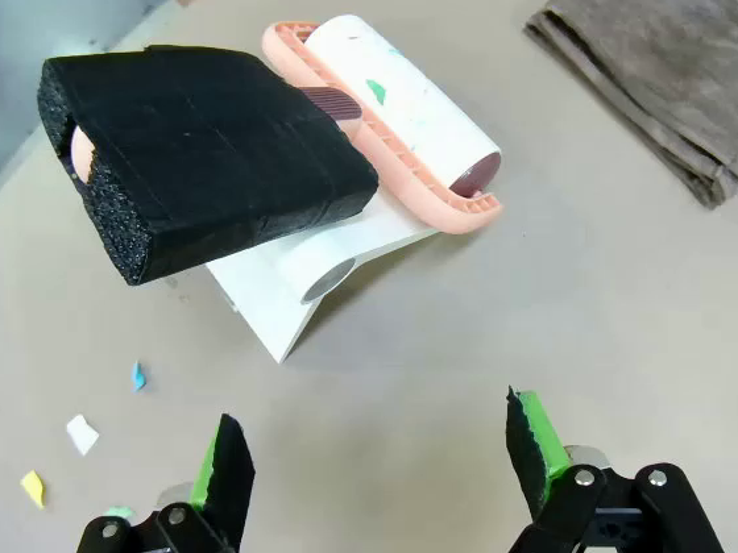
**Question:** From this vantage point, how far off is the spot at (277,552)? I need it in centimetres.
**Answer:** About 23.0 cm.

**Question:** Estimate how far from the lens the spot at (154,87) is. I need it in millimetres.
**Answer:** About 119 mm.

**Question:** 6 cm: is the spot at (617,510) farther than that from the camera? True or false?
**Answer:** True.

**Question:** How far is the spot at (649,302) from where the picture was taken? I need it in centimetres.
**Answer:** About 22.6 cm.

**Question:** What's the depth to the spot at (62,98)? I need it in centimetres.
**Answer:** About 10.2 cm.

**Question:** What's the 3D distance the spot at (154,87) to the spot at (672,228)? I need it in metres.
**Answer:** About 0.257 m.

